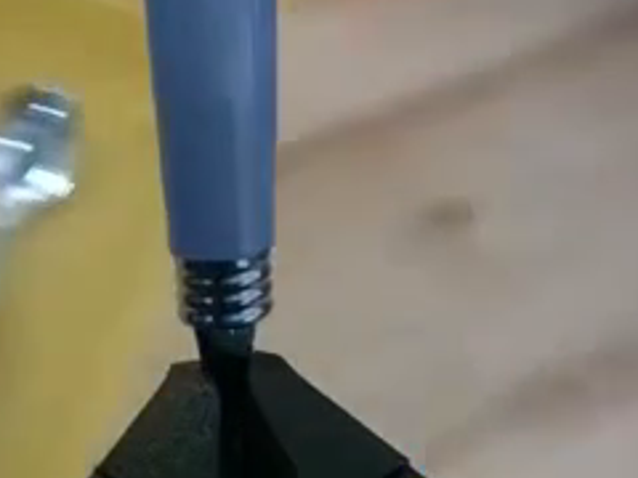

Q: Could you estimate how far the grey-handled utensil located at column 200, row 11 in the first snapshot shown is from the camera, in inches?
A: 3.3 inches
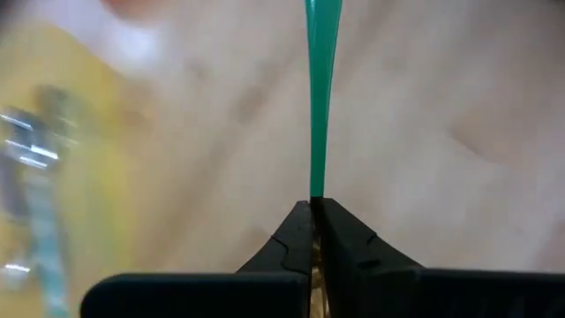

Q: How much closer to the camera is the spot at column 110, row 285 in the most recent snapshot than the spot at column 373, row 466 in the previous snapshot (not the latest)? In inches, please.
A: 1.7 inches
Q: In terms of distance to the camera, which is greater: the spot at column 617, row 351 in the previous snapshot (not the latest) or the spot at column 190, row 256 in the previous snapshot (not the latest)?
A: the spot at column 617, row 351 in the previous snapshot (not the latest)
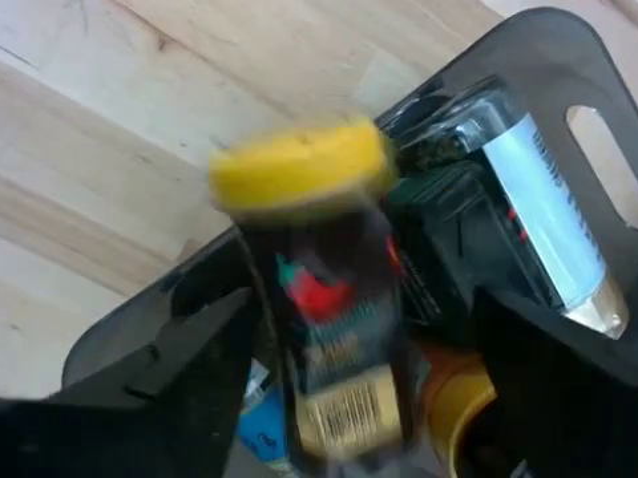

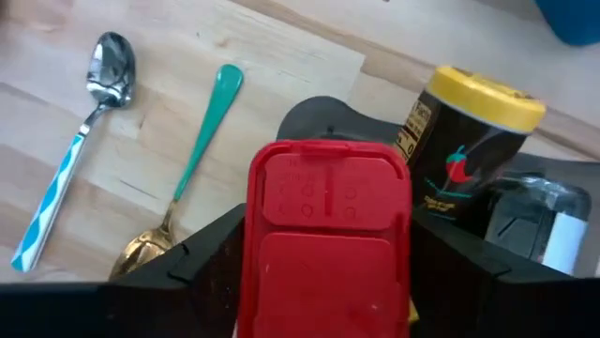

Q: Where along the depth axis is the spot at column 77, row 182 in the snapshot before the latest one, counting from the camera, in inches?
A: 7.8 inches
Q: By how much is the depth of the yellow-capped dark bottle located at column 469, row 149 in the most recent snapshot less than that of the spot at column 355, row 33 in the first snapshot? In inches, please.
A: 8.0 inches
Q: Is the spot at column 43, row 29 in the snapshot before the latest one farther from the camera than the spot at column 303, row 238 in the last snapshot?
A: yes
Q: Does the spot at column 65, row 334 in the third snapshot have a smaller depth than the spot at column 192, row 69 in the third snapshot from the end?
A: yes
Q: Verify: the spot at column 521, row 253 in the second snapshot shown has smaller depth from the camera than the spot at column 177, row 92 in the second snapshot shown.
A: yes
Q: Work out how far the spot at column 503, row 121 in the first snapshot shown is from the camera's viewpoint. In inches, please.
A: 13.2 inches
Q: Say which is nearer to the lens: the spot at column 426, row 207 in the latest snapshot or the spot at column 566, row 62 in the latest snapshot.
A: the spot at column 426, row 207 in the latest snapshot
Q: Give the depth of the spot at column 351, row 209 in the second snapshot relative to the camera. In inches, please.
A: 8.6 inches
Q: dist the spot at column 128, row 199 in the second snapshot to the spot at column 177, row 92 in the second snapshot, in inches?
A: 4.3 inches
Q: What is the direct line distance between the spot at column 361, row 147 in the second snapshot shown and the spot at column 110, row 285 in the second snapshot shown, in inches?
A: 8.2 inches
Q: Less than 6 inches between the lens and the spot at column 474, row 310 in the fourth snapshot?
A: yes
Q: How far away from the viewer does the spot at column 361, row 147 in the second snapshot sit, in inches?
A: 8.8 inches
